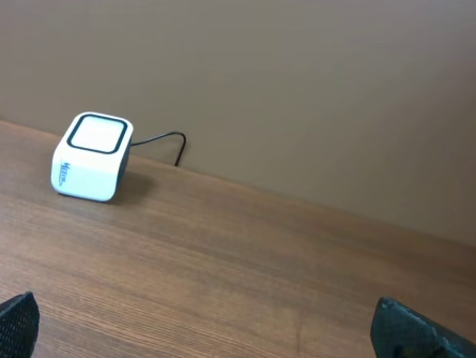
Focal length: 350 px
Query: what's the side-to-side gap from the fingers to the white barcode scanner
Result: Approximately 15.5 cm left.
